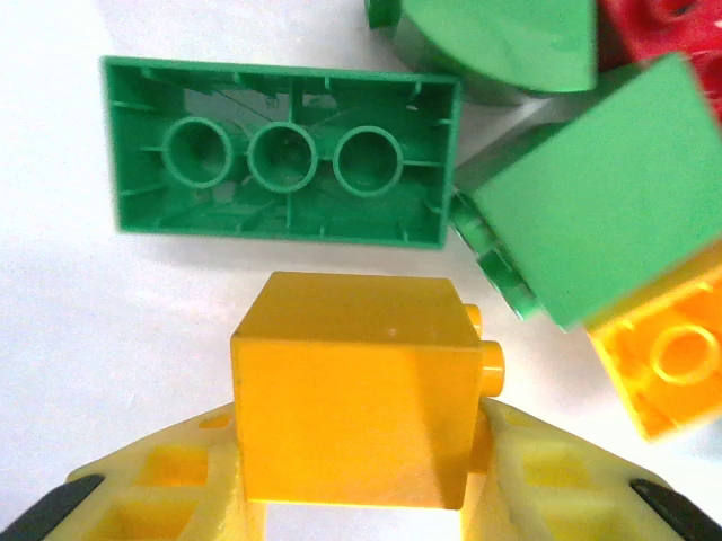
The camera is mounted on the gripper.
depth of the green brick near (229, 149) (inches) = 3
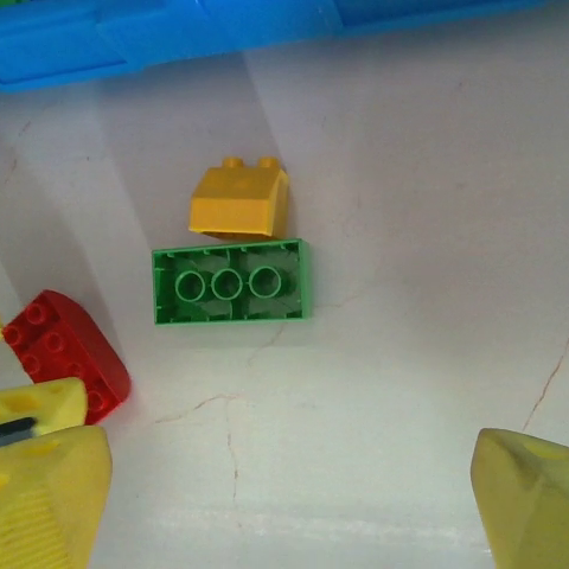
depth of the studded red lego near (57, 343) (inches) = 8
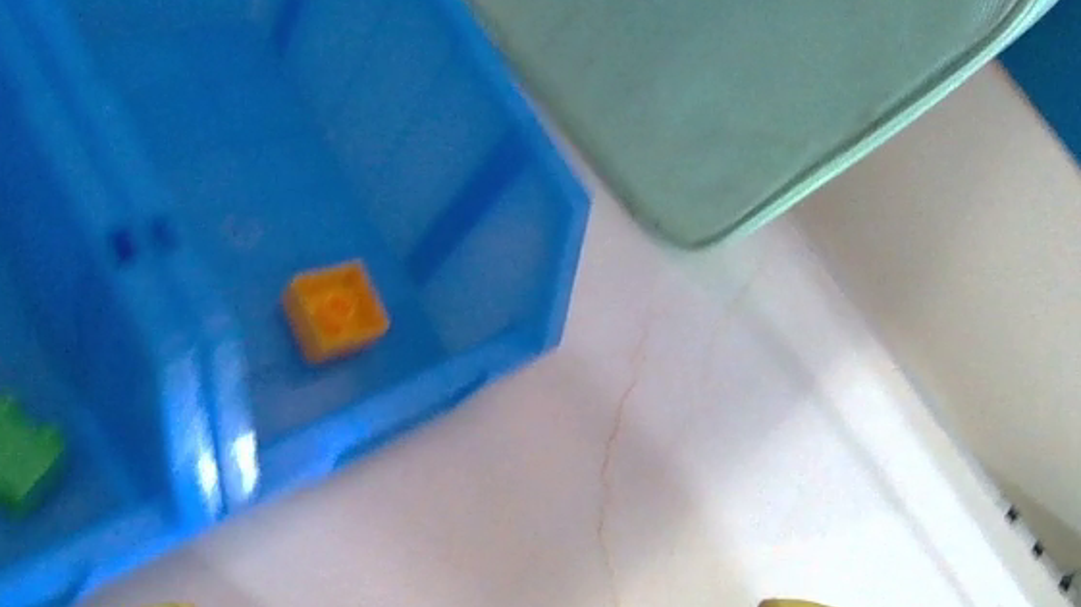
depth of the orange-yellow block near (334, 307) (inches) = 13
